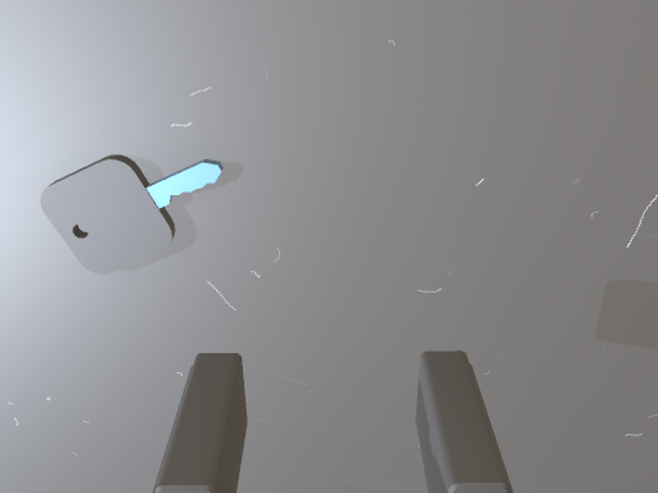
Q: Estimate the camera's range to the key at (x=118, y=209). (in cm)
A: about 15.7 centimeters
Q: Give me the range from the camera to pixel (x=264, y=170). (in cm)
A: about 15.5 centimeters
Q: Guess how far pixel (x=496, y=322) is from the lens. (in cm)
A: about 17.4 centimeters
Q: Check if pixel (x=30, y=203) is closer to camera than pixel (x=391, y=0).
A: no
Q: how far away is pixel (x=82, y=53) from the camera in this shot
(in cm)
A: about 14.3 centimeters
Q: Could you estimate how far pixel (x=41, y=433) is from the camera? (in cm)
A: about 19.8 centimeters
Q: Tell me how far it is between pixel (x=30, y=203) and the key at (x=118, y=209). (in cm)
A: about 2.4 centimeters
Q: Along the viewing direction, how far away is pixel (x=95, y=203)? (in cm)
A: about 15.7 centimeters
